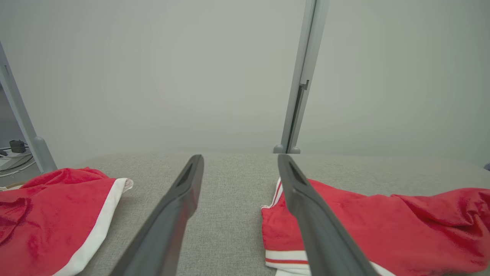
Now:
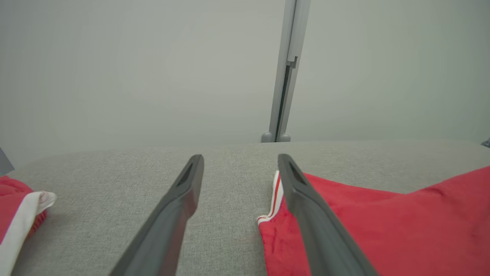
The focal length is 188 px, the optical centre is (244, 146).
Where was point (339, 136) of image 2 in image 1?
[345, 151]
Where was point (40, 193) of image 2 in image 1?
[125, 179]
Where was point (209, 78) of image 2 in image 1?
[231, 95]
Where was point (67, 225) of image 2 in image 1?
[135, 204]
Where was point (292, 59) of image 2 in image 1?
[304, 82]
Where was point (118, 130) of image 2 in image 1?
[149, 136]
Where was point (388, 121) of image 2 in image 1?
[392, 140]
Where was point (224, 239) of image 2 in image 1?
[249, 220]
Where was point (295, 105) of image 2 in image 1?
[305, 122]
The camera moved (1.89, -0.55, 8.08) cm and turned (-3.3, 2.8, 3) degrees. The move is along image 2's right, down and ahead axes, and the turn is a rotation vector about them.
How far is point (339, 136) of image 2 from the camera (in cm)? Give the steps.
In image 1: (345, 151)
Lens distortion: small
With the camera's turn undone = (345, 151) rotated by (3.3, -2.8, -3) degrees = (333, 135)
Shift in x = 333 - 339 = -6 px, too small to triangulate
Depth by eye ~ 73.1 cm
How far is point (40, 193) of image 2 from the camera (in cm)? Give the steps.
In image 1: (125, 179)
Lens distortion: too large to triangulate
Depth by eye ~ 16.3 cm
